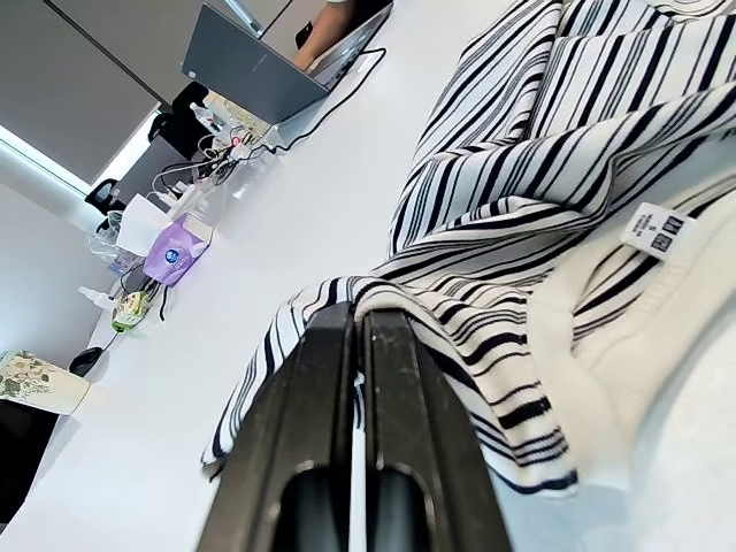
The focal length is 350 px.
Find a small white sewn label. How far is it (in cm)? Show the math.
Position in the image: (659, 228)
Edges: (646, 252), (666, 209)
Size in the image = sqrt((666 - 646)^2 + (252 - 209)^2) = 47 px
Actual size: about 1.6 cm
Depth = focal length * actual size / size in the image = 350 * 1.6 / 47 = 11.9 cm
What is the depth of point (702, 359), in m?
0.113
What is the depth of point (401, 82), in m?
0.456
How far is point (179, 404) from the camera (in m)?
0.364
